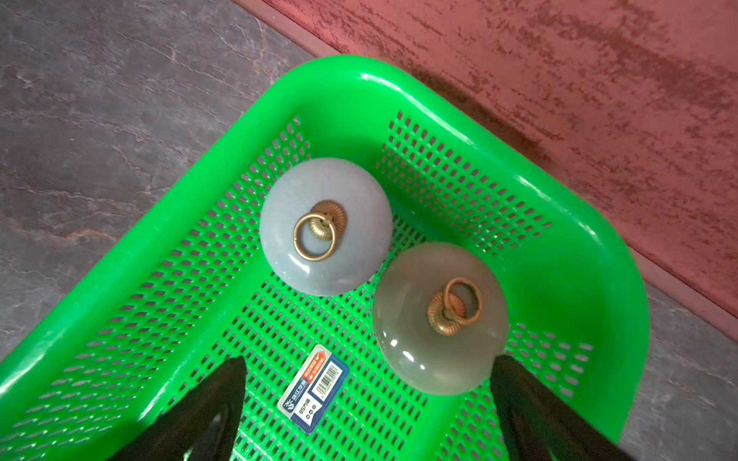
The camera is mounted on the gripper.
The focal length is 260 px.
Question: Question for the scene: gripper goes 5.4 cm ahead in its facing direction — is the sticker located at (316, 388) still beyond it?
Answer: Yes

Question: What's the planar correction from the current tool axis to the sticker located at (316, 388)? Tell me briefly.
Answer: Jog 4.1 cm left and 11.8 cm down.

Question: How far does the arm still need to advance before the fingertips are even with the green canister located at (439, 317)? Tell me briefly.
Answer: It's 4.3 cm.

Question: Can you confirm the jaws are lined up with the green canister located at (439, 317) to within 2 cm?
Answer: No

Question: Work out how far the gripper fingertips are from the grey canister located at (326, 225). Tell me briefly.
Answer: That's about 7.4 cm.

